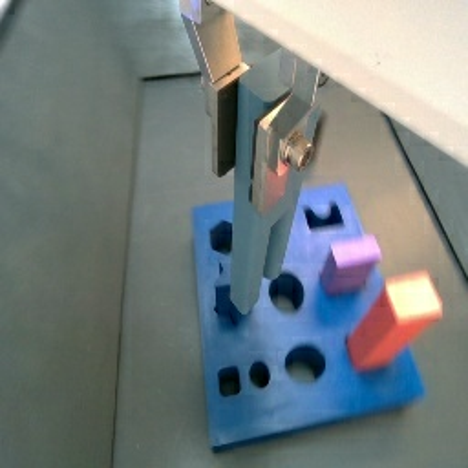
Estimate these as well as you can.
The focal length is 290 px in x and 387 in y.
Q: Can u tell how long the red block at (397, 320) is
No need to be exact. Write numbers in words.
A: Eleven centimetres
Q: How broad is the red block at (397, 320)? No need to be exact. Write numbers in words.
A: Four centimetres
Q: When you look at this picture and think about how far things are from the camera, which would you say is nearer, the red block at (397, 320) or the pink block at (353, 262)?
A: The red block
